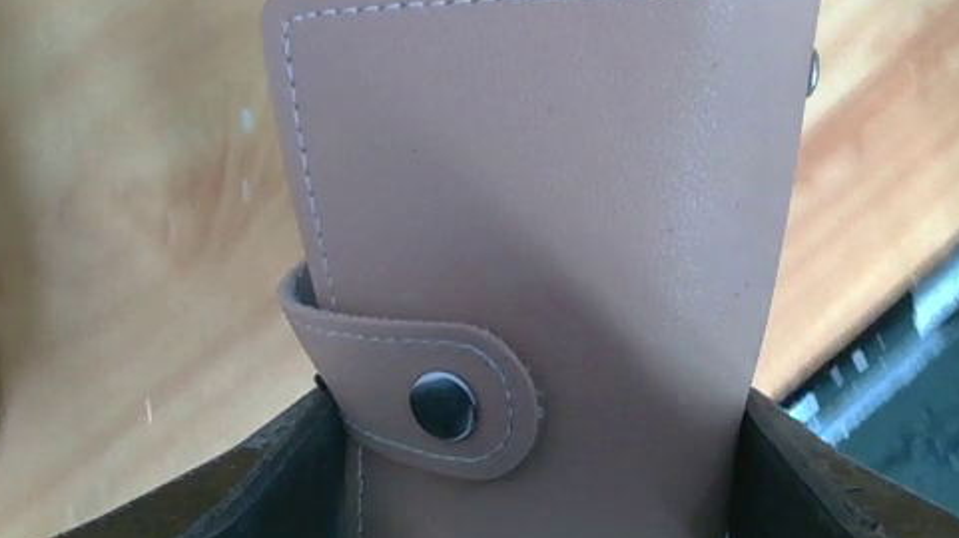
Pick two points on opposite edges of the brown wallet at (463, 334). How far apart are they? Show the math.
Physical size ≈ 6.4 cm
Opposite edges: (300, 340), (765, 324)
Size in pixels = √((765 − 300)² + (340 − 324)²) = 465 px
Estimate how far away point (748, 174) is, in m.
0.107
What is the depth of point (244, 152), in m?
0.199
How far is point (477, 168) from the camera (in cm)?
10.4
